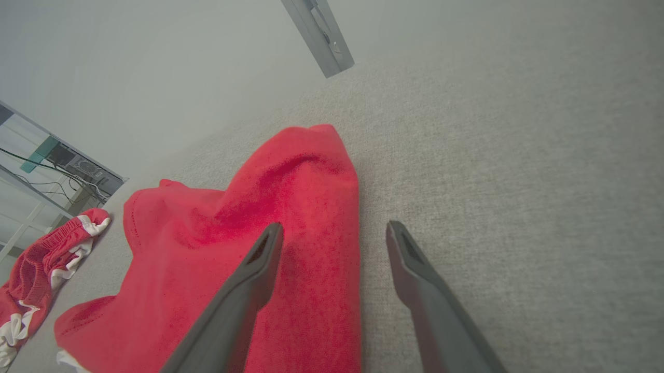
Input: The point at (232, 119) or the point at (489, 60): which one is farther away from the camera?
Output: point at (232, 119)
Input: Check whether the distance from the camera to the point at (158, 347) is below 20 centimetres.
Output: Yes
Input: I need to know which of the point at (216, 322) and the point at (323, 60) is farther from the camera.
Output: point at (323, 60)
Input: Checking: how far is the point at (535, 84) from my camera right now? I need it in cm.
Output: 12.9
